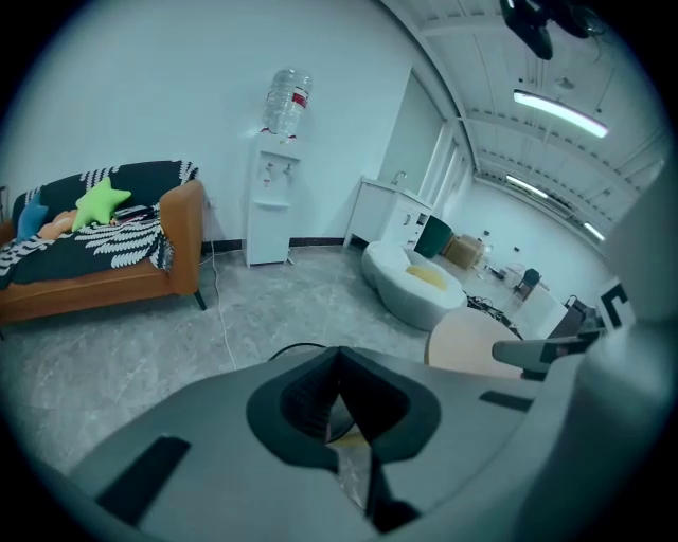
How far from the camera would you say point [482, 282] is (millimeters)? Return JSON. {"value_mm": 2533}
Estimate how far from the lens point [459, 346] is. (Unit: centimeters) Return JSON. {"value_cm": 24.3}
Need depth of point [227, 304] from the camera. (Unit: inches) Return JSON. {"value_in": 27.6}
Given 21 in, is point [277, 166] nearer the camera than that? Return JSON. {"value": false}
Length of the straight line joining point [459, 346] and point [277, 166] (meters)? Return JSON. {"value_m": 1.072}
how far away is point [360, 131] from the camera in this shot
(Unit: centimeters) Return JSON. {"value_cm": 117.7}
